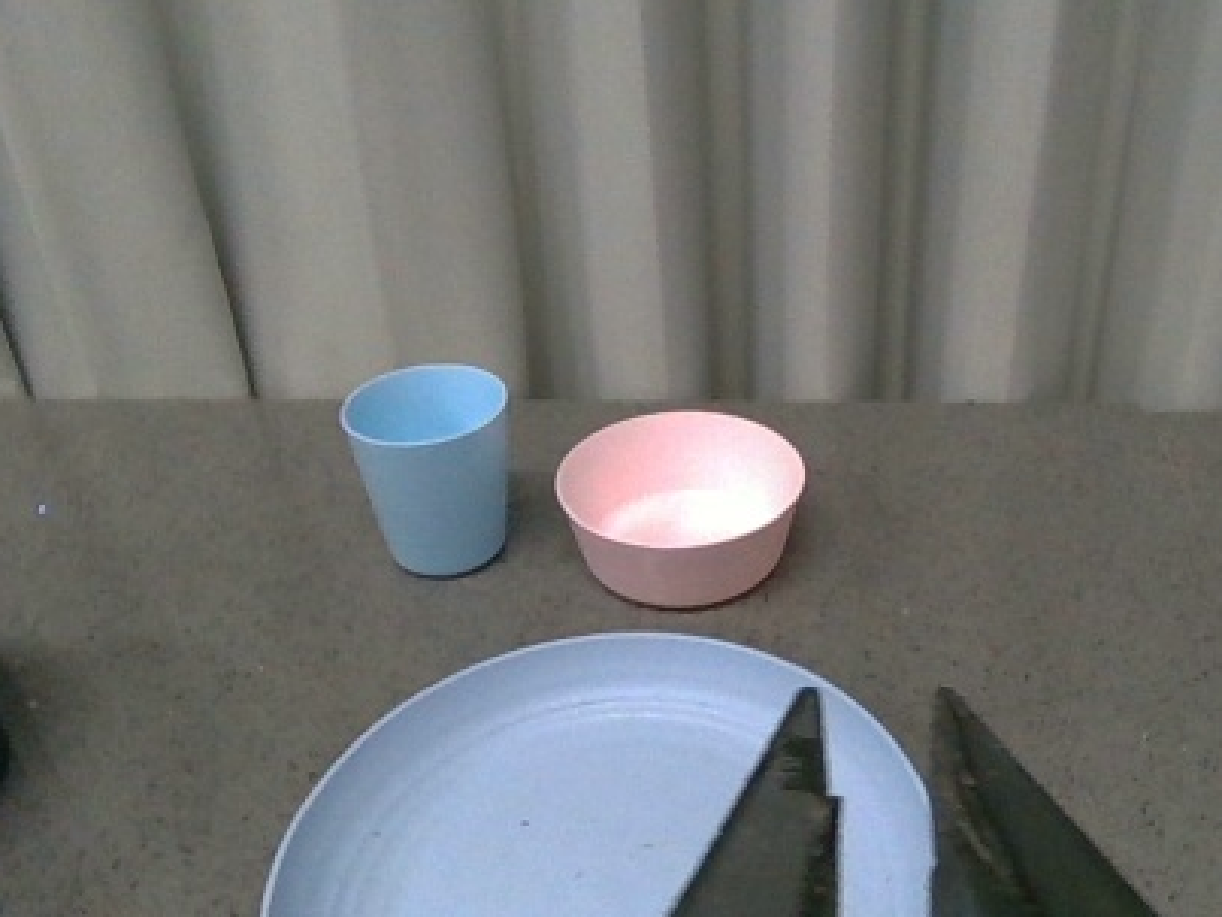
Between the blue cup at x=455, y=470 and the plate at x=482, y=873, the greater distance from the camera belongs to the blue cup.
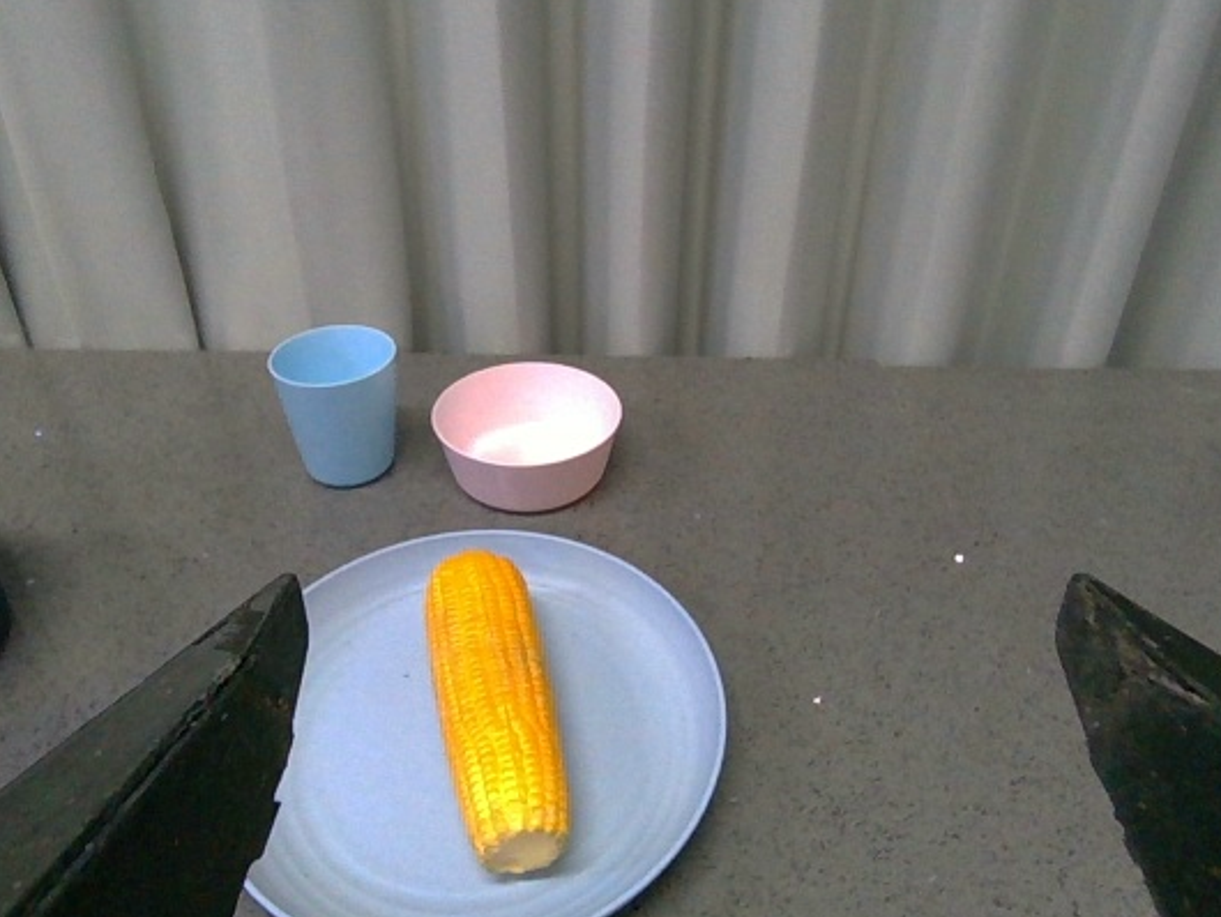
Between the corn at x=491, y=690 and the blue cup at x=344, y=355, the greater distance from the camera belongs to the blue cup.
